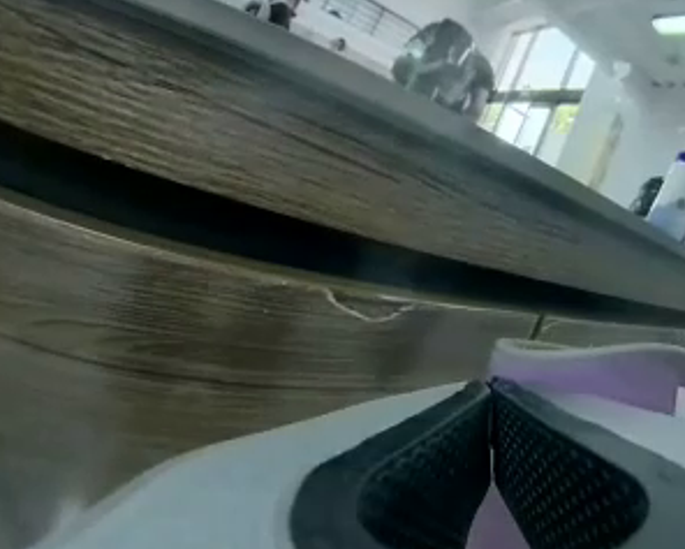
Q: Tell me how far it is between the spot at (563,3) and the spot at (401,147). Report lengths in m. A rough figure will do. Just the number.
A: 3.64
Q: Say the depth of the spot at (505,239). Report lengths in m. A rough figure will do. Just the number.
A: 0.17
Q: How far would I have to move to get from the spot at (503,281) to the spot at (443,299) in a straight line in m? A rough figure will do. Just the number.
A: 0.04
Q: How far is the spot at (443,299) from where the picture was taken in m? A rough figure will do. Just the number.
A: 0.19
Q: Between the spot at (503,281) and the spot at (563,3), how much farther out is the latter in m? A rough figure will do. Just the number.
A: 1.95
